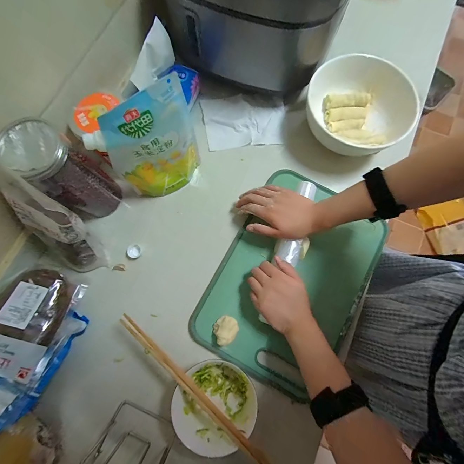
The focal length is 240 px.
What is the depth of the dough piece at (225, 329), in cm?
40.4
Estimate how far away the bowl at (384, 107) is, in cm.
47.8
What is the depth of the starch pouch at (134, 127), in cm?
38.3
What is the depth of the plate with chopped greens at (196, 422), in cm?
37.1
